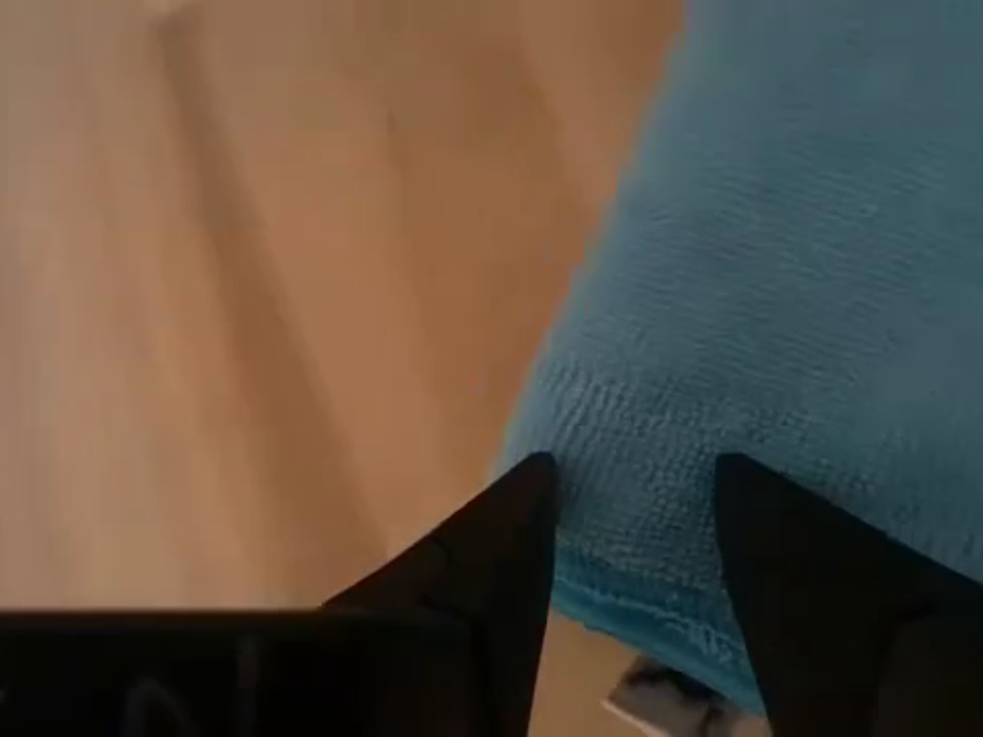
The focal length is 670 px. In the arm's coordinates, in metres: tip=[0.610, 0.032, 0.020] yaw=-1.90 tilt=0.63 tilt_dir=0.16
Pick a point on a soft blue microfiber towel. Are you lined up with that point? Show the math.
Soft blue microfiber towel: at (904, 297)
Where the gripper would land if lowered vertically: (650, 490)
Offset right in the picture ~ 0.042 m
Offset up in the picture ~ 0.030 m
Picture right, in the arm's axes = (cos(yaw), sin(yaw)) = (cos(-1.90), sin(-1.90)) = (-0.323, -0.946)
Picture up, in the arm's axes = (-sin(yaw), cos(yaw)) = (0.946, -0.323)
Move = offset right * picture right + offset up * picture up = 0.042 * (-0.323, -0.946) + 0.030 * (0.946, -0.323) = (0.015, -0.049) m
Target = tip + move = (0.610, 0.032) + (0.015, -0.049) = (0.625, -0.017) m
Length of the move = sqrt(0.015**2 + (-0.049)**2) = 0.051 m
Lined up (within 0.02 m)? 0.051 >= 0.02, so no
